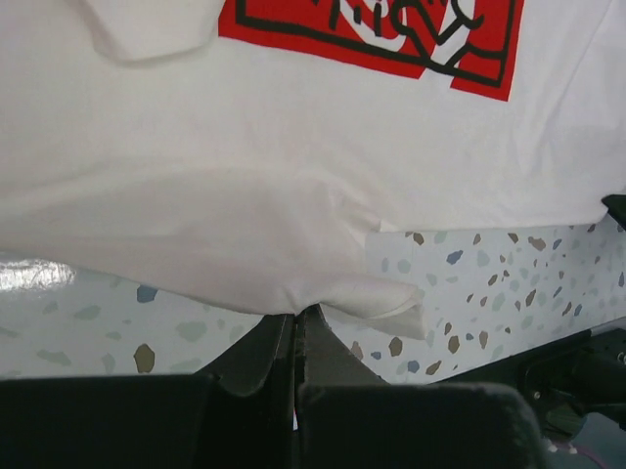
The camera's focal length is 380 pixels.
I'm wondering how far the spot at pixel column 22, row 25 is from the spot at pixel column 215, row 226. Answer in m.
approx. 0.140 m

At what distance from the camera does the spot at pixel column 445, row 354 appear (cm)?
approx. 36.5 cm

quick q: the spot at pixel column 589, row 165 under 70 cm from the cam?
yep

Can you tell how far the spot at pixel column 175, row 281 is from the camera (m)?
approx. 0.244 m

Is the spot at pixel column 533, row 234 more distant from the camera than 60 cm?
nope

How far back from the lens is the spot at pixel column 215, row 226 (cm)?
approx. 24.8 cm

